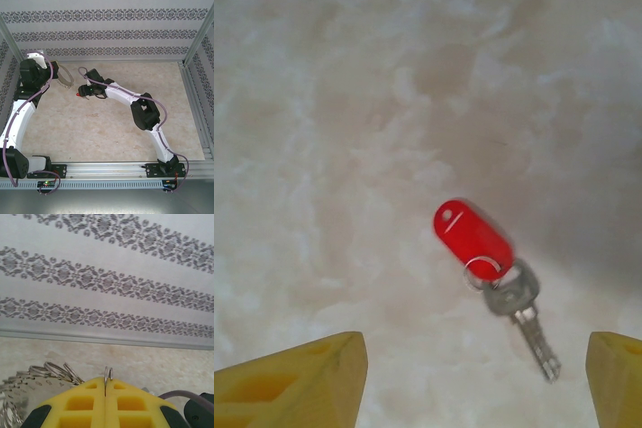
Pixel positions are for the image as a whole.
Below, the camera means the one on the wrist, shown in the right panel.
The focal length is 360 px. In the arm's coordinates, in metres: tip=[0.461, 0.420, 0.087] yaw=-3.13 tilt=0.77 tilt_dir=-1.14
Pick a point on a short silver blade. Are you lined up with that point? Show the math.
Short silver blade: at (528, 324)
Spot straight below the gripper: (533, 330)
Error right in the image ~ -0.002 m
Error up in the image ~ 0.003 m
Image right, in the arm's axes = (cos(yaw), sin(yaw)) = (cos(-3.13), sin(-3.13)) = (-1.000, -0.012)
Image up, in the arm's axes = (-sin(yaw), cos(yaw)) = (0.012, -1.000)
Move = error right * image right + error up * image up = -0.002 * (-1.000, -0.012) + 0.003 * (0.012, -1.000) = (0.002, -0.003) m
New position = tip + move = (0.461, 0.420) + (0.002, -0.003) = (0.463, 0.417) m
Distance to move = sqrt(0.002**2 + (-0.003)**2) = 0.004 m
Lined up (within 0.02 m)? 0.004 < 0.02, so yes
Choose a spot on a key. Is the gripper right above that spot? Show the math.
Key: at (473, 234)
Spot straight below the gripper: (533, 330)
Error right in the image ~ -0.026 m
Error up in the image ~ 0.044 m
Image right, in the arm's axes = (cos(yaw), sin(yaw)) = (cos(-3.13), sin(-3.13)) = (-1.000, -0.012)
Image up, in the arm's axes = (-sin(yaw), cos(yaw)) = (0.012, -1.000)
Move = error right * image right + error up * image up = -0.026 * (-1.000, -0.012) + 0.044 * (0.012, -1.000) = (0.027, -0.044) m
New position = tip + move = (0.461, 0.420) + (0.027, -0.044) = (0.488, 0.376) m
Distance to move = sqrt(0.027**2 + (-0.044)**2) = 0.052 m
Lined up (within 0.02 m)? 0.052 >= 0.02, so no
